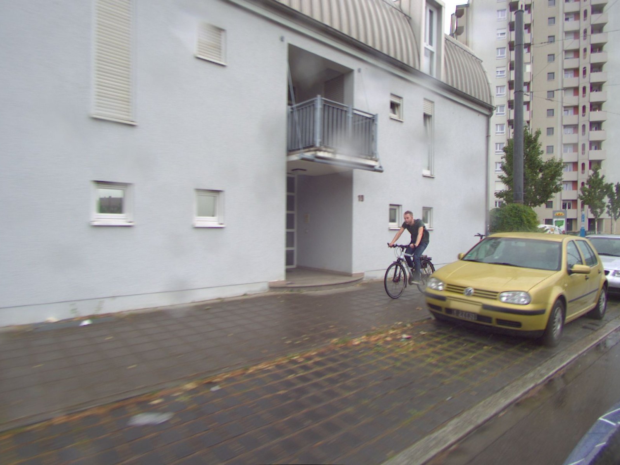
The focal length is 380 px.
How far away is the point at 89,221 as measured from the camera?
574 cm

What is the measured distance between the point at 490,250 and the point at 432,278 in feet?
6.92

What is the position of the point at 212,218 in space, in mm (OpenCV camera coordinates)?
(-1828, -248, 7189)

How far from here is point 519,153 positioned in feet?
58.3

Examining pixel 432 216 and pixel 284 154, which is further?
pixel 432 216

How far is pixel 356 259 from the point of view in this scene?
9663 mm

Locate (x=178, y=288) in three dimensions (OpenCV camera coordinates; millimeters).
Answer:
(-2278, 935, 6640)

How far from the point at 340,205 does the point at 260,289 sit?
3.31m

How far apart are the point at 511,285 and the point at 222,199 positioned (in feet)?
16.3

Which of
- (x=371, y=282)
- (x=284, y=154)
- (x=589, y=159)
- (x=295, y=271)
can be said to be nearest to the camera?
(x=284, y=154)

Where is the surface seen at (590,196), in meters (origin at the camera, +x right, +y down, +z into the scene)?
(20.57, -2.54, 28.65)

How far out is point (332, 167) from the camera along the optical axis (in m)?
9.31

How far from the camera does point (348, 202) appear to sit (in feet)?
31.9

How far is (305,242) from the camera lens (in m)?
11.0

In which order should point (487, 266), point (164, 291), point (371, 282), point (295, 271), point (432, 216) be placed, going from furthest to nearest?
point (432, 216)
point (295, 271)
point (371, 282)
point (164, 291)
point (487, 266)

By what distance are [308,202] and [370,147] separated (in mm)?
2288

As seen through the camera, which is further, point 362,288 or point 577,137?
point 577,137

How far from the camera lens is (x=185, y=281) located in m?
6.73

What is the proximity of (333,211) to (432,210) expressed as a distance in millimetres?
3678

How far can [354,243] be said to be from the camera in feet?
31.6

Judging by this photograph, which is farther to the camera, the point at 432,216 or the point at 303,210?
the point at 432,216

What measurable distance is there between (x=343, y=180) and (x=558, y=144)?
60.0 m

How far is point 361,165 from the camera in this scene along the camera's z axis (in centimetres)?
862
